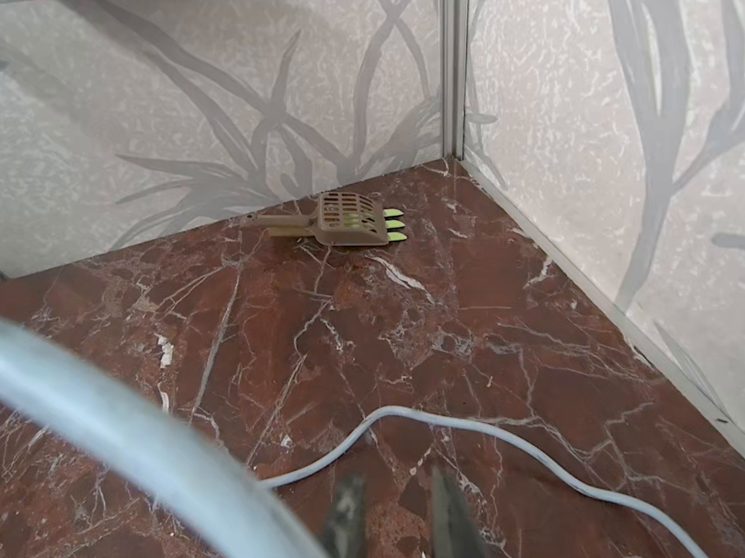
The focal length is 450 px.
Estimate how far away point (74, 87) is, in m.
0.570
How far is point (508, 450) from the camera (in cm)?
39.8
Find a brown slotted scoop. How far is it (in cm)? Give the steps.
Pixel: (349, 218)
Endpoints: (249, 218), (393, 218)
Apparent size = 393 - 249 = 144 px
Actual size ~ 20.1 cm
Distance = focal length * actual size / apparent size = 450 * 20.1 / 144 = 62.8 cm
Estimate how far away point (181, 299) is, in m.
0.566
